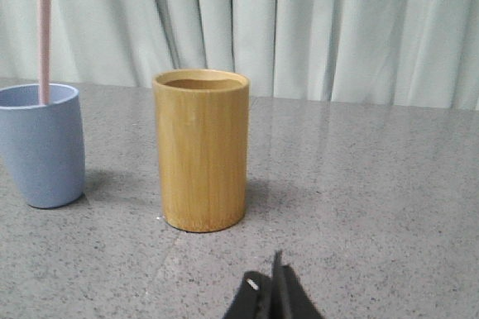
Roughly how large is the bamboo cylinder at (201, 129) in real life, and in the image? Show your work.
Actual span ≈ 14.8 cm
Edges: (201, 69), (201, 231)
Span in pixels = 231 − 69 = 162 px
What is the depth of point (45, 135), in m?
0.355
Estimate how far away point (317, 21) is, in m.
0.687
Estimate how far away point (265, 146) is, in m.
0.556
